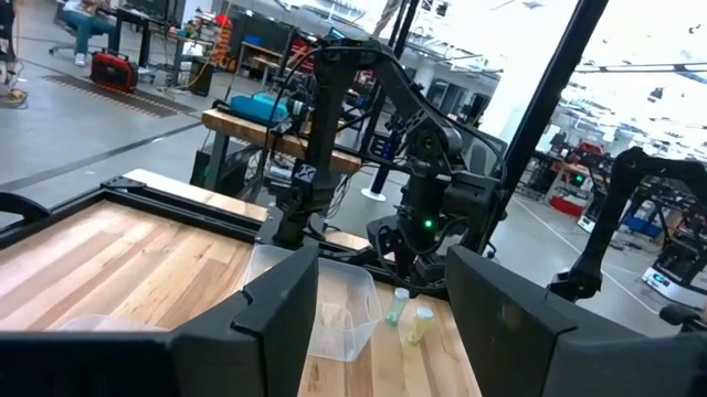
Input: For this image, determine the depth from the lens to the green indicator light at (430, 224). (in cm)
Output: Around 54.7 cm.
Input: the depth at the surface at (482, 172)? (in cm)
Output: I'd say 55.5 cm.
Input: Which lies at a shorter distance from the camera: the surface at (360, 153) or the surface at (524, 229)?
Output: The nearer one is the surface at (360, 153).
